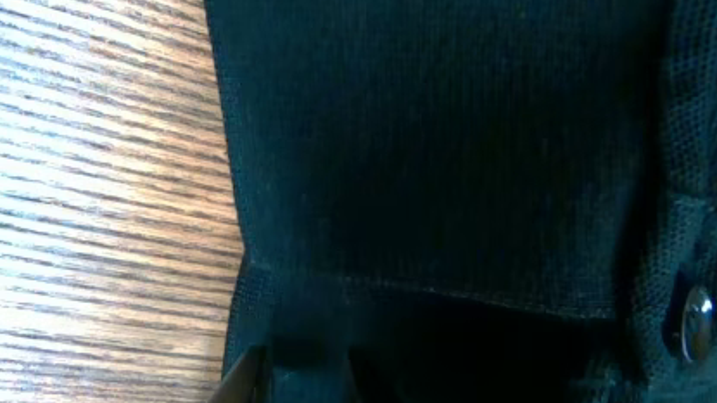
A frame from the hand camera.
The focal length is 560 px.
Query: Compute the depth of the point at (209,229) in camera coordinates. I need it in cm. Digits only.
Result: 9.7
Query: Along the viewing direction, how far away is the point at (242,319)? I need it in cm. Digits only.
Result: 10.2
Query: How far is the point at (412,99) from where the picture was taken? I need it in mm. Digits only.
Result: 79
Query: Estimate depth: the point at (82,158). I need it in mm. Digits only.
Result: 85
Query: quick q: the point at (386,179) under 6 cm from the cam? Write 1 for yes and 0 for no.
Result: 0
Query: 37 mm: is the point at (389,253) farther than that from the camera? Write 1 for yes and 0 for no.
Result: 1
